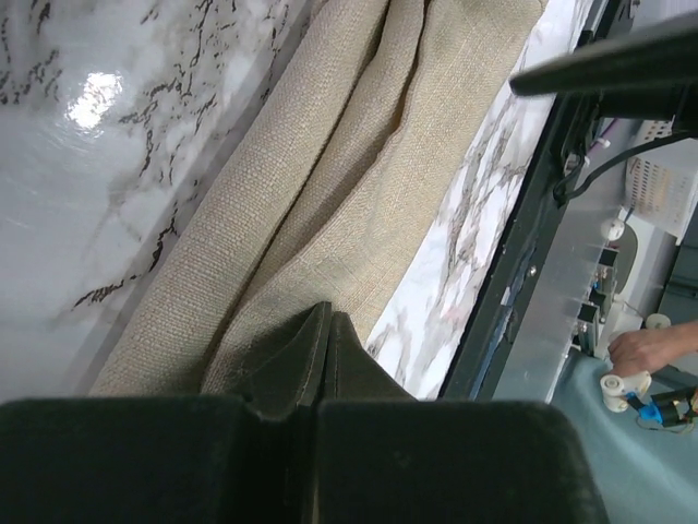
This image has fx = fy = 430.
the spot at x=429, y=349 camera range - 257 mm.
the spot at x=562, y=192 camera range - 386 mm.
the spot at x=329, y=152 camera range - 122 mm.
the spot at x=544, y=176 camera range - 356 mm.
